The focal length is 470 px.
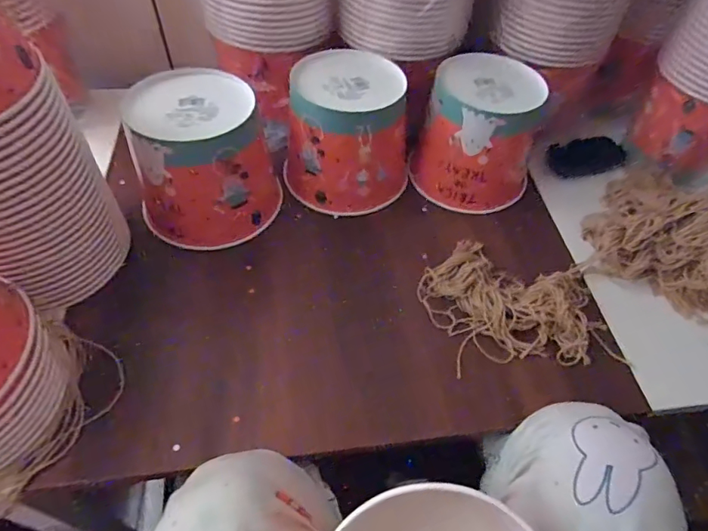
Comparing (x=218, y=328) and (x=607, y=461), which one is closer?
(x=607, y=461)

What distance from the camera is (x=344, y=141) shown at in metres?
0.53

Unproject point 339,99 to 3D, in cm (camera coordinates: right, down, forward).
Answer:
(-1.5, -18.4, 52.8)

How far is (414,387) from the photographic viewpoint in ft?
1.54

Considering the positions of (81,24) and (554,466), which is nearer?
(554,466)

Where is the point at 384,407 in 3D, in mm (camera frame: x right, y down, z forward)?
(31, 140, 460)

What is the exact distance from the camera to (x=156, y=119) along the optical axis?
0.50m

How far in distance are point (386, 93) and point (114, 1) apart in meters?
0.43

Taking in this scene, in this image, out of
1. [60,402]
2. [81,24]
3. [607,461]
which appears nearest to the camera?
[607,461]

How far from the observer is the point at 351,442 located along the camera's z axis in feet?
1.45

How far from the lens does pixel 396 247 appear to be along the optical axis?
0.57 meters

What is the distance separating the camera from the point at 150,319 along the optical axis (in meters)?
0.49

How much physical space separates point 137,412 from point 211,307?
0.12 metres

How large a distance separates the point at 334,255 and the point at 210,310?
0.15 meters

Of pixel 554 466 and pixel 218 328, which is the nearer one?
pixel 554 466

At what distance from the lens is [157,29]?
2.355 ft

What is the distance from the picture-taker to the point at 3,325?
0.37 m

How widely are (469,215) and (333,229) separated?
0.18 meters

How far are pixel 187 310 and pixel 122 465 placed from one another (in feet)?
0.52

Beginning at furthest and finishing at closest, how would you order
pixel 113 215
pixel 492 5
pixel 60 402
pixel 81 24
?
pixel 81 24, pixel 492 5, pixel 113 215, pixel 60 402

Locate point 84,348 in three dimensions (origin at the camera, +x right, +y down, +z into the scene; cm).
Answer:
(-25.7, 8.0, 46.1)

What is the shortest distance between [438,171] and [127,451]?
1.477ft

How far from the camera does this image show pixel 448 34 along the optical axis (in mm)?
551
